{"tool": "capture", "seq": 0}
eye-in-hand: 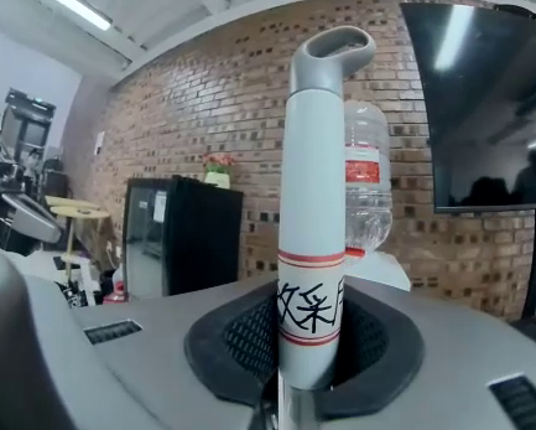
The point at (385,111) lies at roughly 673 mm from the camera.
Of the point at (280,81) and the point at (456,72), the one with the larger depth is the point at (280,81).
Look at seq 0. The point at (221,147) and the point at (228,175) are 225 mm apart.
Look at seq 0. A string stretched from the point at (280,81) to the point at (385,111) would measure 628 mm.
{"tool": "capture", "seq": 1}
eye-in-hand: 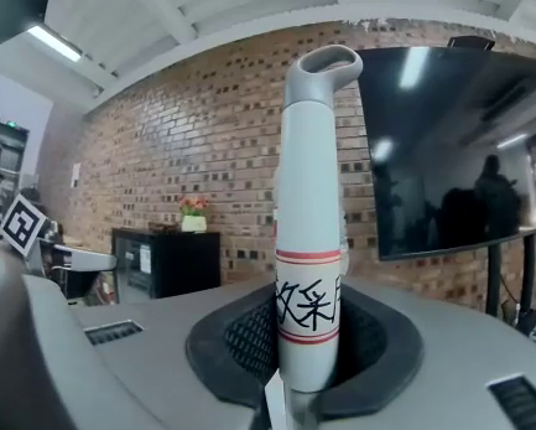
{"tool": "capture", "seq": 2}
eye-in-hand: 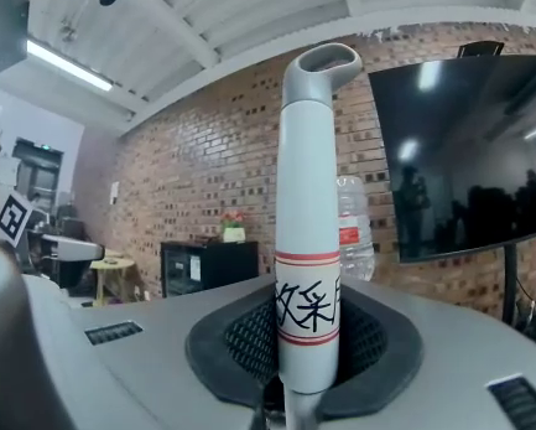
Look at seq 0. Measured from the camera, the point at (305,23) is 830 mm away.
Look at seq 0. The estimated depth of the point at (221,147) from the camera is 1099 mm.
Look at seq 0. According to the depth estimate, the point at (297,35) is 856 mm from the camera.
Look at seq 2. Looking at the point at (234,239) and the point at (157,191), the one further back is the point at (157,191).
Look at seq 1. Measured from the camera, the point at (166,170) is 1308 mm away.
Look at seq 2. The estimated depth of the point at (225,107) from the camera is 1466 mm.
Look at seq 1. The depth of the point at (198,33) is 1444 mm.
